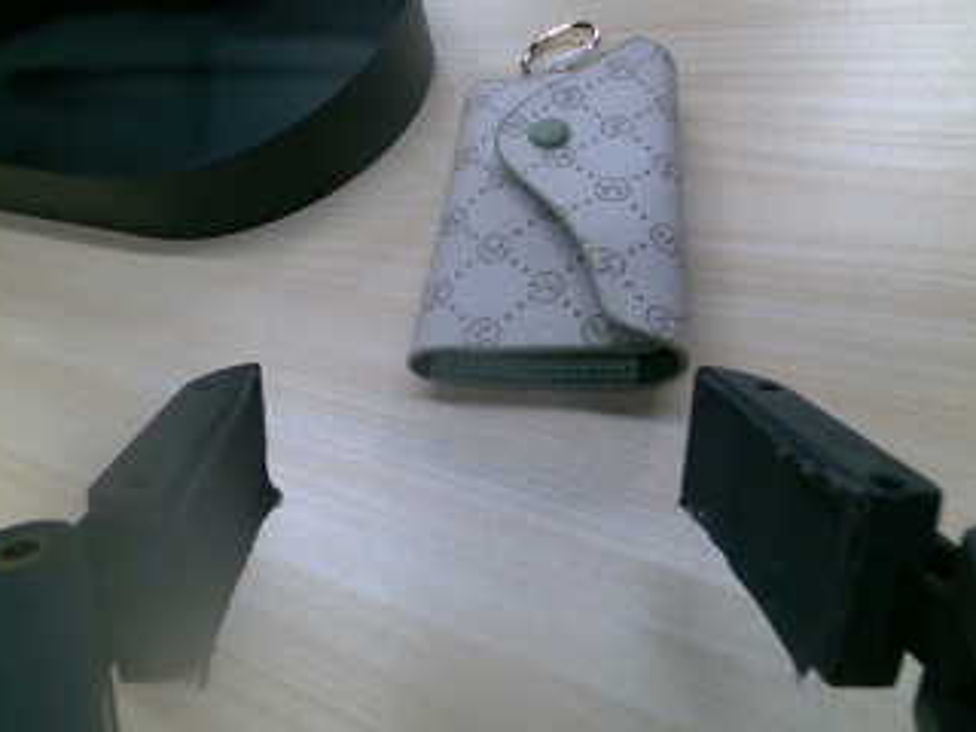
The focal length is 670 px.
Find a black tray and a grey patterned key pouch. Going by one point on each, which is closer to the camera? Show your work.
Black tray: pixel (154, 117), depth ≈ 27.8 cm
Grey patterned key pouch: pixel (553, 297), depth ≈ 15.4 cm
Depths: 15.4 < 27.8
Answer: grey patterned key pouch
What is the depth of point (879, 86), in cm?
19.1
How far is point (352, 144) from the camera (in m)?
0.218
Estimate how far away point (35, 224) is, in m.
0.260
